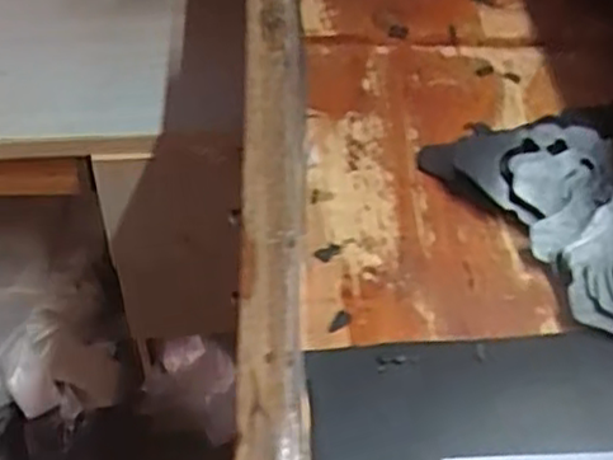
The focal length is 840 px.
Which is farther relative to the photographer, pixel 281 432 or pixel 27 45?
pixel 27 45

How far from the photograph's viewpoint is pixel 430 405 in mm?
447

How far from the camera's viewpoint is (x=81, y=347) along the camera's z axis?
1.28 metres

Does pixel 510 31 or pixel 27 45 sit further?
pixel 27 45

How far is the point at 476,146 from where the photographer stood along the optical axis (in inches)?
22.12

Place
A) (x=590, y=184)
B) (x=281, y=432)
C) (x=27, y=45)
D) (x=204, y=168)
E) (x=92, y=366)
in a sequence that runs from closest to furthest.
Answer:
(x=281, y=432)
(x=590, y=184)
(x=204, y=168)
(x=27, y=45)
(x=92, y=366)

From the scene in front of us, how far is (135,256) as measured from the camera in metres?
1.03

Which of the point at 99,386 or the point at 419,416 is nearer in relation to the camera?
the point at 419,416

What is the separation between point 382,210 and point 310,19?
8.12 inches

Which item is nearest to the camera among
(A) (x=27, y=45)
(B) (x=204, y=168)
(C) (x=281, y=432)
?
(C) (x=281, y=432)

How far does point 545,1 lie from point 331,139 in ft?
0.84

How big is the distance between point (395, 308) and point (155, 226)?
550 mm

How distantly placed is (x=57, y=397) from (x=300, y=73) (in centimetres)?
83.2

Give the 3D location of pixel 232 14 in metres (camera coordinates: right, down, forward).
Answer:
(-0.083, -0.244, 0.946)

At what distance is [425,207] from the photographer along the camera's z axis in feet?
1.80

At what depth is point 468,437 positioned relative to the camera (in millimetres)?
435

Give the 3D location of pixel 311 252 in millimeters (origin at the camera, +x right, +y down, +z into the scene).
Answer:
(3, 14, 523)

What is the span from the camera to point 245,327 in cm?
46.5

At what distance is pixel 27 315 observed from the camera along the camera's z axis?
4.268 ft

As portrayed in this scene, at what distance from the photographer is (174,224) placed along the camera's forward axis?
0.98 m

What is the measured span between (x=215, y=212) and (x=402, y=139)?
16.65 inches

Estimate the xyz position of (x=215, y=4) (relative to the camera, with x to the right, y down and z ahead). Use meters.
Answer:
(-0.111, -0.274, 1.015)

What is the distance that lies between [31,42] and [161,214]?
10.64 inches
